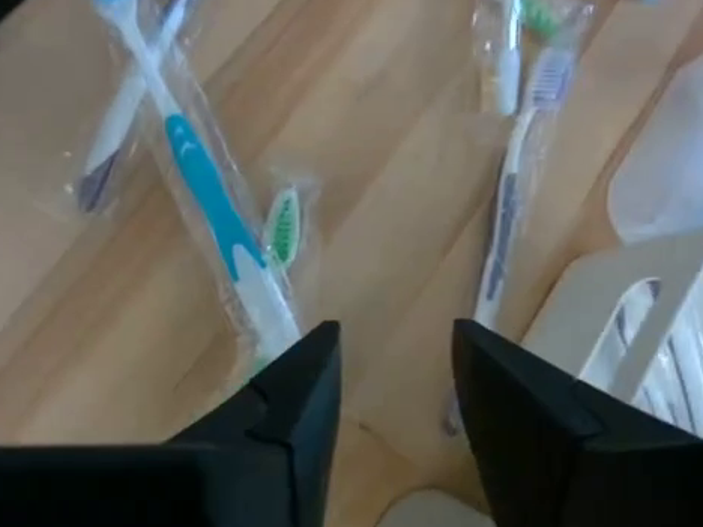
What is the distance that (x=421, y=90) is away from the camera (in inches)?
8.44

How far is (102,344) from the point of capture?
17.3cm

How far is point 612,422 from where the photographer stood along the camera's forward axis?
6.4 centimetres

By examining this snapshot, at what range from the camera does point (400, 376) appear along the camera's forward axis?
0.205 metres

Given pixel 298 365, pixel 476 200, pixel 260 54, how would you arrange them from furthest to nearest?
pixel 476 200
pixel 260 54
pixel 298 365

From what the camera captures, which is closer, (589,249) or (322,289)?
(322,289)

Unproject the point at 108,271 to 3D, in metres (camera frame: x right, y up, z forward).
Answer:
(-0.086, -0.003, 0.175)

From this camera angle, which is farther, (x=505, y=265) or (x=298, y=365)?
(x=505, y=265)

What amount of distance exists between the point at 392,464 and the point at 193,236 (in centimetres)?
12.1

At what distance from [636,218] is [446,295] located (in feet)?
0.376

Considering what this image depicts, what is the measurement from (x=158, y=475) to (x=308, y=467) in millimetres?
36

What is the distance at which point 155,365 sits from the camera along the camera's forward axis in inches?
7.00

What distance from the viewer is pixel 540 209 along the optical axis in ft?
0.751

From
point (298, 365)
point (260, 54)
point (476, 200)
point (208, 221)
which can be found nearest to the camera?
point (298, 365)

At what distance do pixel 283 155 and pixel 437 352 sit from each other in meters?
0.104

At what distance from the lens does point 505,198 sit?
0.727 feet

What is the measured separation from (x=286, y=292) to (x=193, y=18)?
0.362ft

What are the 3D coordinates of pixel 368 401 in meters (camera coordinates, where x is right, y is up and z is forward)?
(0.007, -0.056, 0.200)

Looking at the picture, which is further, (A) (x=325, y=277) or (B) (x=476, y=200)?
(B) (x=476, y=200)

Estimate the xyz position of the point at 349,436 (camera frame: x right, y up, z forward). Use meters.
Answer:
(-0.001, -0.069, 0.197)

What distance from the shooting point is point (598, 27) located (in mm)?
242

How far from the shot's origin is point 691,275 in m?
0.157

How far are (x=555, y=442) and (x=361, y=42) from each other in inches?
7.32
